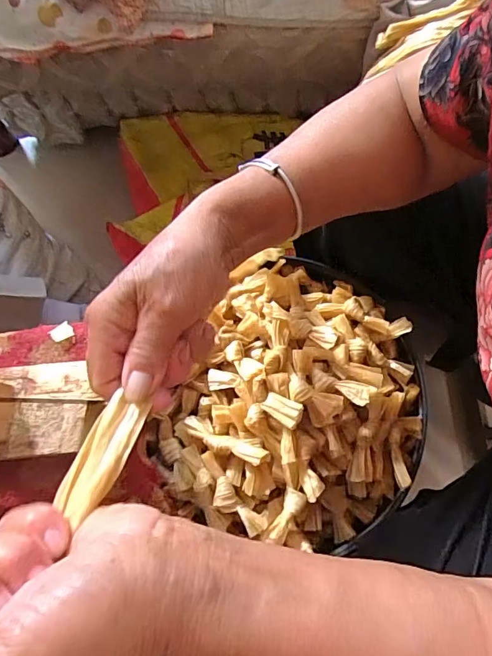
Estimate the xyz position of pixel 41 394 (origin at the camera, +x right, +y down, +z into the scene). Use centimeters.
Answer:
(-15.8, 4.9, 36.7)

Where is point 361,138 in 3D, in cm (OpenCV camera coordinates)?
(8.4, -13.6, 28.1)

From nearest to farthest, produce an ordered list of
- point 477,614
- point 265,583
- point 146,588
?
point 146,588 → point 265,583 → point 477,614

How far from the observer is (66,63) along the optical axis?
626 millimetres

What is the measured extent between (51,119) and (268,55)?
0.52m

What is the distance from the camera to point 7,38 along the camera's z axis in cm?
58.2

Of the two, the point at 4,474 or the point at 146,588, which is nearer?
the point at 146,588

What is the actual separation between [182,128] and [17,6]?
349mm

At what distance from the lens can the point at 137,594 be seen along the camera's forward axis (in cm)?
17.6

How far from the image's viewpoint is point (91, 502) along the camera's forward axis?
0.22 m

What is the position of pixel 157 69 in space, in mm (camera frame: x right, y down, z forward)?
(-131, -402, 631)

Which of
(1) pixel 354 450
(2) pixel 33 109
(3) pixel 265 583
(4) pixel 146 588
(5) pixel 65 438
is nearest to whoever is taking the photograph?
(4) pixel 146 588

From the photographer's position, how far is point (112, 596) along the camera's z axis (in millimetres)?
172

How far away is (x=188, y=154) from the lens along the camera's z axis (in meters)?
0.90

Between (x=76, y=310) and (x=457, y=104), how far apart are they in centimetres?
67.4

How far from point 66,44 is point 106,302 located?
0.54 meters

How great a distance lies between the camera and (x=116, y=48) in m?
0.58

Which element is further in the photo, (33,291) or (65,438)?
(33,291)

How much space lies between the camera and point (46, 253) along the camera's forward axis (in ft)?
2.72

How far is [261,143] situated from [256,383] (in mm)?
692

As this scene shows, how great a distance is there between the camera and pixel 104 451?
0.771ft

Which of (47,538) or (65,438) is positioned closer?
(47,538)

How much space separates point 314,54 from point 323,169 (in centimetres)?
41.2
